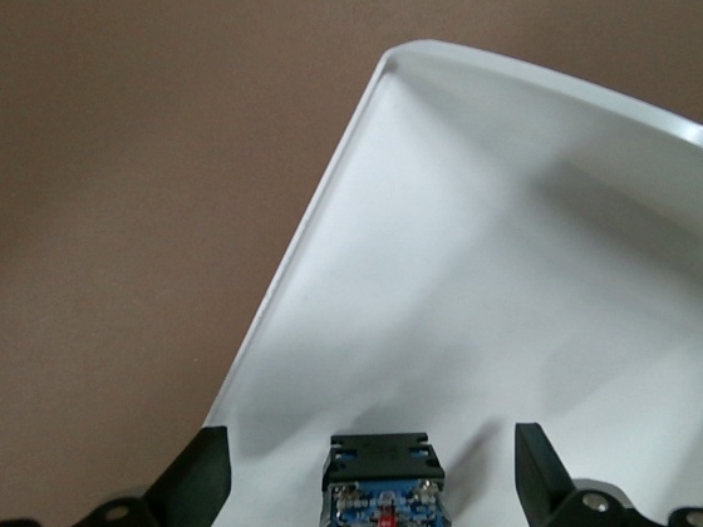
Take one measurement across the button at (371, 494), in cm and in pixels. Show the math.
Actual size ≈ 3.5 cm
Edge pixels: (321, 494), (443, 494)
Size in pixels = 443 - 321 = 122 px
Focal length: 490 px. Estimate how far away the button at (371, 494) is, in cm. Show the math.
Distance = focal length * actual size / size in pixels = 490 * 3.5 / 122 = 14.1 cm
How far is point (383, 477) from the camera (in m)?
0.14
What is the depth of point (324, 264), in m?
0.15
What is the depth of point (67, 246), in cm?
27.9
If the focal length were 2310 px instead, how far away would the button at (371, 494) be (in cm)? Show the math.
Distance = focal length * actual size / size in pixels = 2310 * 3.5 / 122 = 66.3 cm
